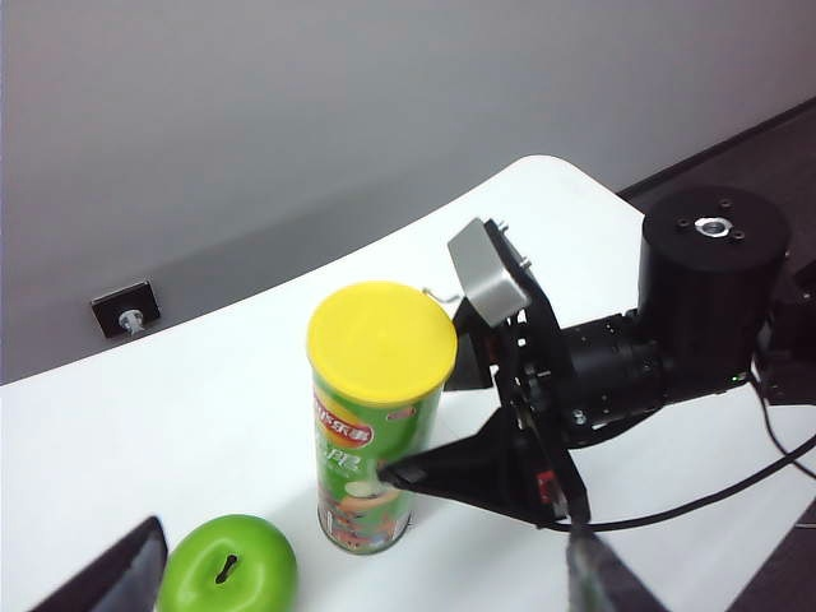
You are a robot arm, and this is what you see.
Would the apple at (233, 564) remain out ahead of the end effector after it moves 38 centimeters forward? Return JSON.
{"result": false}
Approach-axis distance from fingertips to the yellow lid at (380, 338), please. [centimetres] Return JSON.
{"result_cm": 16.2}
Compute the x-y correction (gripper frame, no approach) needed to point the gripper at the apple at (233, 564). [centimetres] Return JSON. Count right and up as positive.
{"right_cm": -10.1, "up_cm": -21.7}
